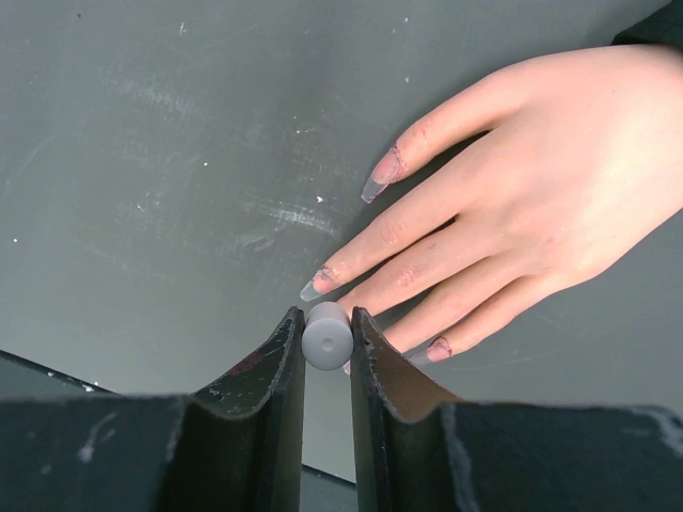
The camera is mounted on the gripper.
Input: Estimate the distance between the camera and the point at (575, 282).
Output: 160mm
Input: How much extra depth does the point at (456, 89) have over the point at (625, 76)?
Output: 38mm
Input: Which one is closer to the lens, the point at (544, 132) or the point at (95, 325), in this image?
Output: The point at (544, 132)
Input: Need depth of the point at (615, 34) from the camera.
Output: 169mm
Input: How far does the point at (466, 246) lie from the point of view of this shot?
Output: 158mm
